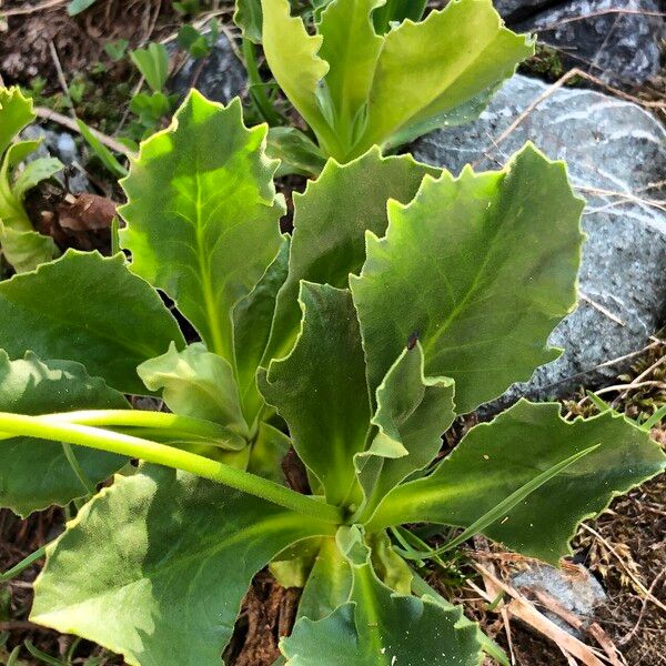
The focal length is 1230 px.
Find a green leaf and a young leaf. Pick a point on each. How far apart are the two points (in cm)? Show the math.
Green leaf: pixel (162, 566), depth ~ 27.7 cm
Young leaf: pixel (203, 214), depth ~ 29.8 cm
Offset across the image ~ 8.1 cm
Depth offset = 29.8 - 27.7 = 2.1 cm
Straight-line distance = sqrt(offset across the image**2 + depth offset**2) = sqrt(8.1**2 + 2.1**2) = 8.4 cm
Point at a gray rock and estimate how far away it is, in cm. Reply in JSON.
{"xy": [563, 591], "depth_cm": 33.8}
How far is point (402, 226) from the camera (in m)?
0.26
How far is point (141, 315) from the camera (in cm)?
31.0
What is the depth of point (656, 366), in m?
0.36
